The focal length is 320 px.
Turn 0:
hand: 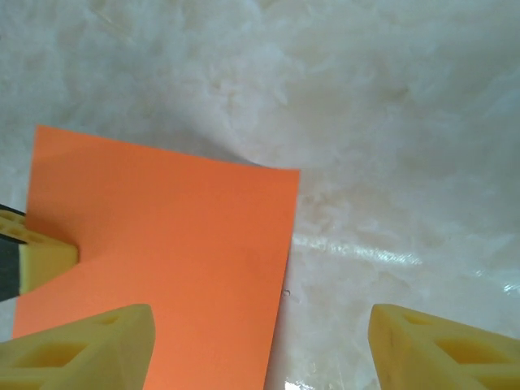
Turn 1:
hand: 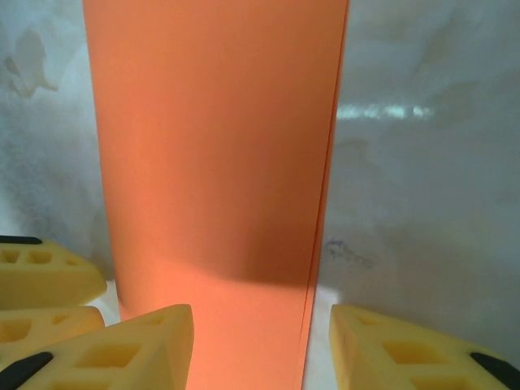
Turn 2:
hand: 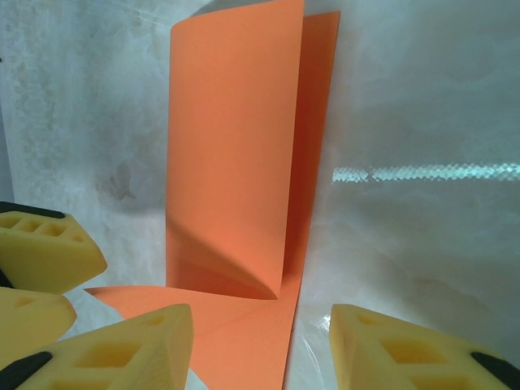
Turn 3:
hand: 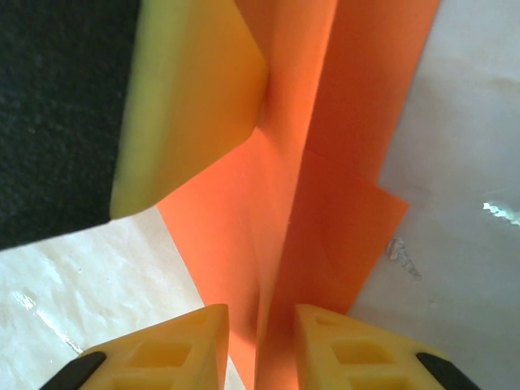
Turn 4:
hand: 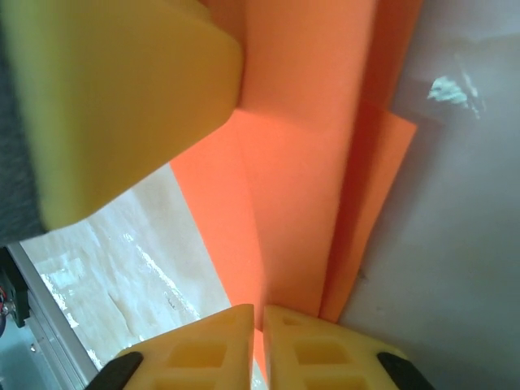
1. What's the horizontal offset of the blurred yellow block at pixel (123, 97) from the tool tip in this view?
1.9 centimeters to the left.
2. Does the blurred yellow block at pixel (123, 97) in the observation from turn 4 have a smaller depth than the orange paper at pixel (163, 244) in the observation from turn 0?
Yes.
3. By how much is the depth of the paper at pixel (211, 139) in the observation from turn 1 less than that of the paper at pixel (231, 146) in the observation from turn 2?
3.4 centimeters.
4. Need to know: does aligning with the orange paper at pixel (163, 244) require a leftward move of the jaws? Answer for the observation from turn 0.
Yes.
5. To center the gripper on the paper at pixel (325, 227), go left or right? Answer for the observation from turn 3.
Right.
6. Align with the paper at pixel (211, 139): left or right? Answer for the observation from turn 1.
Left.
